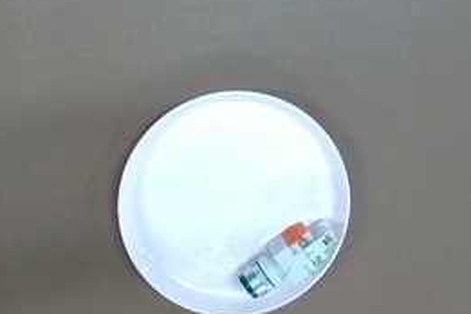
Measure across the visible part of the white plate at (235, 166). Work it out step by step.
Actual size ≈ 18.3 cm
Edge pixels: (152, 286), (314, 123)
Apparent size = sqrt((314 - 152)^2 + (286 - 123)^2) = 230 px
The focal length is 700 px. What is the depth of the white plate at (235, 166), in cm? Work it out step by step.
Distance = focal length * actual size / apparent size = 700 * 18.3 / 230 = 55.7 cm
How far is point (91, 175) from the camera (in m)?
0.563
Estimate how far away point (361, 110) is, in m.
0.553
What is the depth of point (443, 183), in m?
0.571
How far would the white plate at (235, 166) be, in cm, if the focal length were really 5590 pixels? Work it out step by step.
Distance = focal length * actual size / apparent size = 5590 * 18.3 / 230 = 444.8 cm
